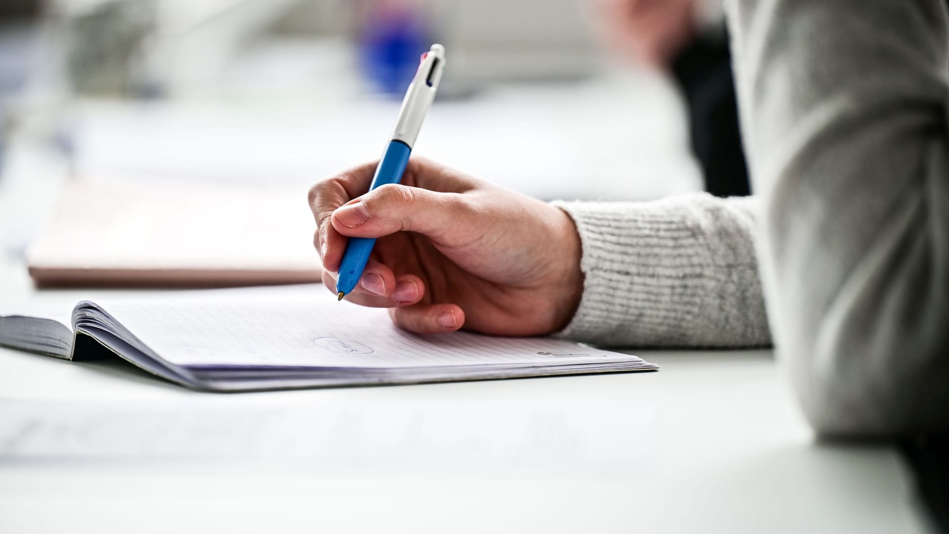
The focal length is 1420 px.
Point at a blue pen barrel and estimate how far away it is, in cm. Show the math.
Location: (365, 243)
Endpoints: (342, 291), (401, 143)
Size in the image = √((401 - 342)² + (291 - 143)²) = 159 px
Real size ≈ 7.5 cm
Distance = focal length × real size / size in the image = 1420 × 7.5 / 159 = 67.0 cm
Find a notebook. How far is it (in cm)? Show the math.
Location: (175, 237)
Endpoints: (29, 245), (311, 234)
Size in the image = √((311 - 29)² + (245 - 234)²) = 282 px
Real size ≈ 18.0 cm
Distance = focal length × real size / size in the image = 1420 × 18.0 / 282 = 90.6 cm
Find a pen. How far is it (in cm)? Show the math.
Location: (395, 157)
Endpoints: (338, 299), (440, 45)
Size in the image = √((440 - 338)² + (299 - 45)²) = 274 px
Real size ≈ 13.6 cm
Distance = focal length × real size / size in the image = 1420 × 13.6 / 274 = 70.5 cm
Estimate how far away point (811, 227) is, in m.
0.551
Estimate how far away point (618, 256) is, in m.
0.709
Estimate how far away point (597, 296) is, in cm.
70.2
